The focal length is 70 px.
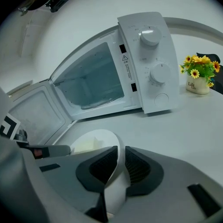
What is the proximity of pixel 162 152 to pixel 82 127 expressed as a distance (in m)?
0.278

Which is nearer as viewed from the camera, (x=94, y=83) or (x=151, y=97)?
(x=151, y=97)

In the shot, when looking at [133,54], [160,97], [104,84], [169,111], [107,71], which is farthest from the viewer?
[104,84]

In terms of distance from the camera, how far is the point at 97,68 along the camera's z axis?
0.373 meters

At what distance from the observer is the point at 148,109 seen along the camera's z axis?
15.0cm

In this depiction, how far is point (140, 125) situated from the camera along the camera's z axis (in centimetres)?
15.5

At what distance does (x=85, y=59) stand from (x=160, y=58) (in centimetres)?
21.7

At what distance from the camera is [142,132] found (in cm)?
13.4

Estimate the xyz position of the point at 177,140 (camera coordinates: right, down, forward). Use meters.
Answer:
(0.120, 0.054, 0.078)

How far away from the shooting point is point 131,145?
11.9 cm

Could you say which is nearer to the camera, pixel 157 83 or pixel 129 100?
pixel 157 83

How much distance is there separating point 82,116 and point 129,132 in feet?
0.712

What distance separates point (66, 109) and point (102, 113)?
19.1 cm

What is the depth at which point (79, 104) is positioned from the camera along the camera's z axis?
38.0cm

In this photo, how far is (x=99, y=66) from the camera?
0.358 metres

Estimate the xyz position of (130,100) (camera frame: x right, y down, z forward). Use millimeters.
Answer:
(55, -33, 186)

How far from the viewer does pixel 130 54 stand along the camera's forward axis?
0.106 metres
